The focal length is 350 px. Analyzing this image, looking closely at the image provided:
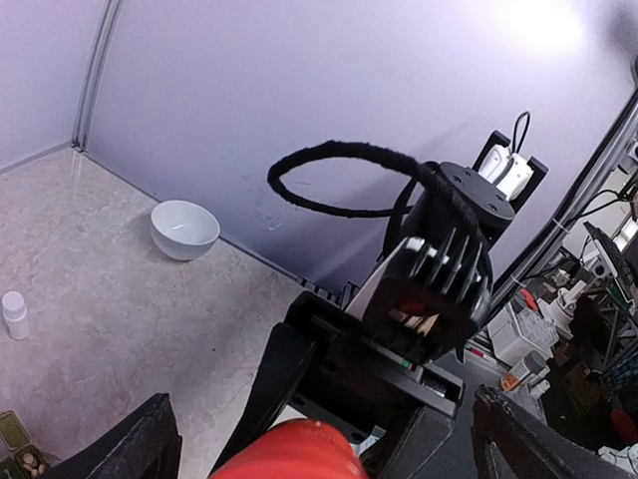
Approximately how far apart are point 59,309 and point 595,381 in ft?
11.041

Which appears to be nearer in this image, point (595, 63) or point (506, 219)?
point (506, 219)

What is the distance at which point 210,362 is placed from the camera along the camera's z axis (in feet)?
1.453

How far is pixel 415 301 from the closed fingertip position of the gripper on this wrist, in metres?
0.043

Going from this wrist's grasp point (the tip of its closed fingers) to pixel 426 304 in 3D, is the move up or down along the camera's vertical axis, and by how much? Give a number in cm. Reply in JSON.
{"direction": "up", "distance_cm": 3.1}

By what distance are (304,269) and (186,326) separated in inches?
13.09

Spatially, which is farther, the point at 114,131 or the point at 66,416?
the point at 114,131

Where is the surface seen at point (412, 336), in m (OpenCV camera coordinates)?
(0.032, 0.033, 0.116)

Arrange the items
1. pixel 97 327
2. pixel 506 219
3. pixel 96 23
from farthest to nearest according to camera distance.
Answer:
pixel 96 23
pixel 97 327
pixel 506 219

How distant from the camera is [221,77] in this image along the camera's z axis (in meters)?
0.607

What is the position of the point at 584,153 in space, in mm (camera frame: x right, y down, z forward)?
(504, -166, 526)

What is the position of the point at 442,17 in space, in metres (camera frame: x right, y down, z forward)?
(0.205, -0.374, 0.487)

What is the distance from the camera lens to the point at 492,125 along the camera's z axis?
0.551 metres

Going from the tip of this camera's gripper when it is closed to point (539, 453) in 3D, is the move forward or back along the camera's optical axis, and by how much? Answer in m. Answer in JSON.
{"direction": "back", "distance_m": 0.037}

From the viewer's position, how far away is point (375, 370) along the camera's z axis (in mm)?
146

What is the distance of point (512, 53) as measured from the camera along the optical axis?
0.486 m

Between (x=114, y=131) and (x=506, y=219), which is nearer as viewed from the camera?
(x=506, y=219)

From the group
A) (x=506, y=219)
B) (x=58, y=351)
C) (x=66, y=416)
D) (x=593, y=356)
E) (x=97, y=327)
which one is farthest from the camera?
(x=593, y=356)

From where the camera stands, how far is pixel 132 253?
52.1 centimetres

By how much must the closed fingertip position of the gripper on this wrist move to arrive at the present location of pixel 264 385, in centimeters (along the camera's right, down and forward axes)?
(-2.5, 1.1, 4.6)

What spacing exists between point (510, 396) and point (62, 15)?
120.8 cm

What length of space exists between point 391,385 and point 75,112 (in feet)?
2.855

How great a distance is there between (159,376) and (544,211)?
71.1 centimetres

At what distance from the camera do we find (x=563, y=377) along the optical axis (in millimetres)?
2423

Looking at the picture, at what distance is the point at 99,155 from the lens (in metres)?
0.737

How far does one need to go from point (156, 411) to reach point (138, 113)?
2.493 ft

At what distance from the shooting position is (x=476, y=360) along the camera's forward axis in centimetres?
72.6
